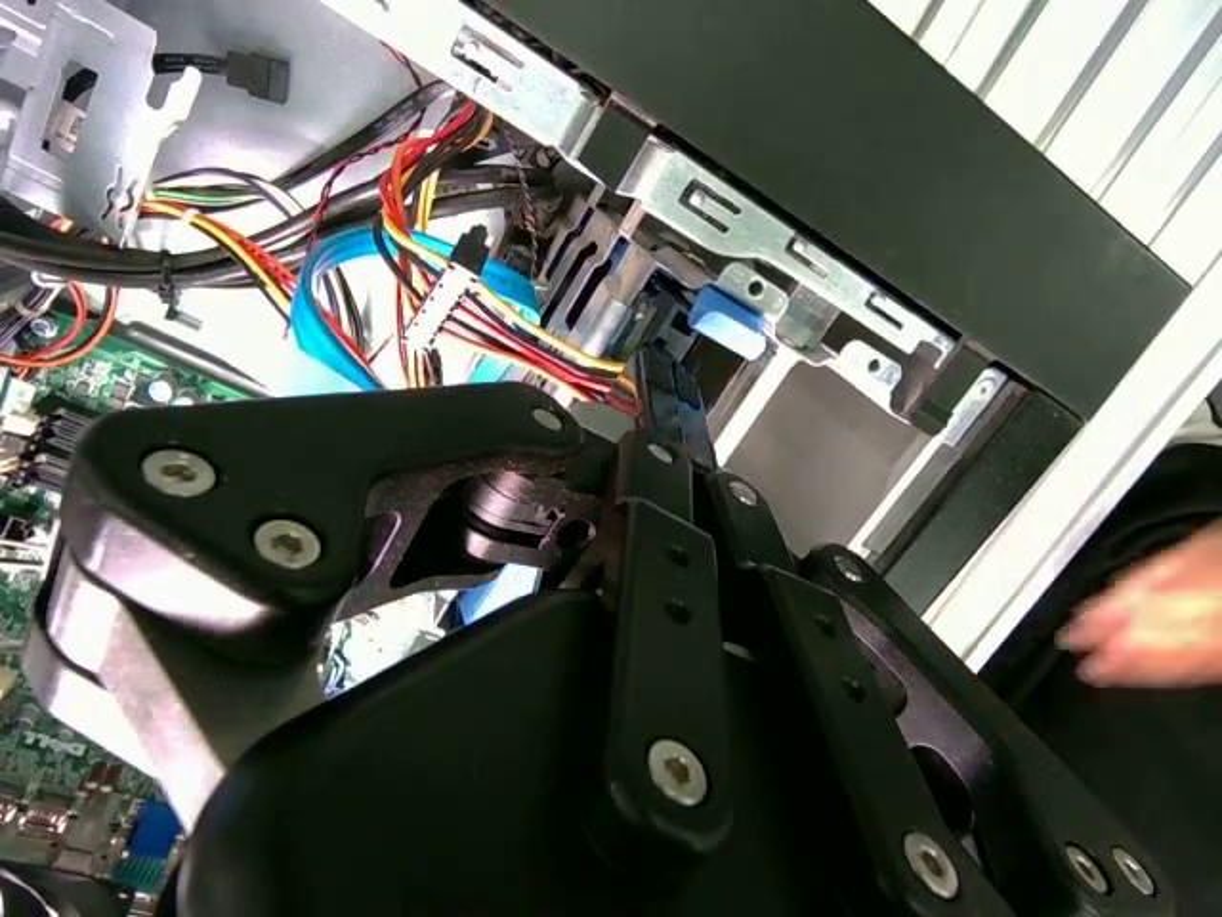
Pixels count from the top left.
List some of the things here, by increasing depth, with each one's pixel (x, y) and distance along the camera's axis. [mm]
- metal bracket: [476, 56]; 124 mm
- metal bracket: [667, 184]; 139 mm
- metal bracket: [865, 367]; 174 mm
- metal bracket: [925, 472]; 178 mm
- metal bracket: [100, 184]; 216 mm
- blue cable: [325, 253]; 227 mm
- black cable connector: [260, 75]; 257 mm
- green circuit board: [117, 373]; 280 mm

